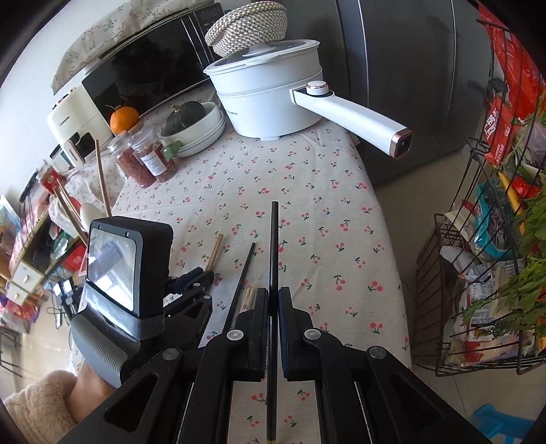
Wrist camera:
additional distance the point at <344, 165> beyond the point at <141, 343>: 8.4 in
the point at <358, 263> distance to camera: 9.0 in
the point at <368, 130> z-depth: 8.3 in
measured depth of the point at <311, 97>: 10.2 in
